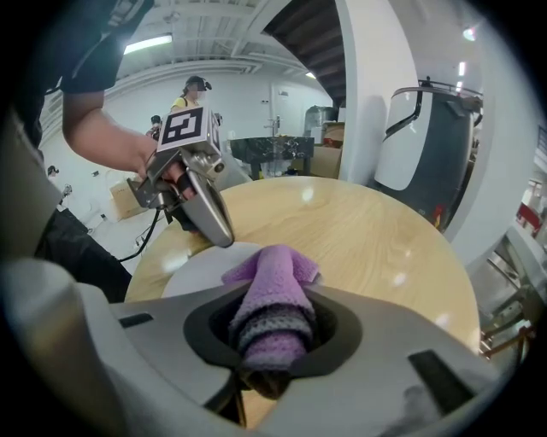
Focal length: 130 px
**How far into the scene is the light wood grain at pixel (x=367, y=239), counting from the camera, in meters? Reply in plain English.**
The camera is separated from the light wood grain at pixel (x=367, y=239) by 0.18 meters.

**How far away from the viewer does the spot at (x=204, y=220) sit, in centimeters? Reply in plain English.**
The estimated depth of the spot at (x=204, y=220) from the camera is 16 centimeters.

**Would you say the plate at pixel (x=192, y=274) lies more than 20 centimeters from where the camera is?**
No.

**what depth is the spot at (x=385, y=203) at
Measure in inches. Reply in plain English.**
The spot at (x=385, y=203) sits 10 inches from the camera.

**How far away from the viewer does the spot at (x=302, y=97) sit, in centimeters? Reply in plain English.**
Seen from the camera, the spot at (x=302, y=97) lies at a depth of 284 centimeters.

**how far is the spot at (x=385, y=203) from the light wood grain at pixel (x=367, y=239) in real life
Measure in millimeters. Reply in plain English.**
The estimated distance from the spot at (x=385, y=203) to the light wood grain at pixel (x=367, y=239) is 173 millimeters.

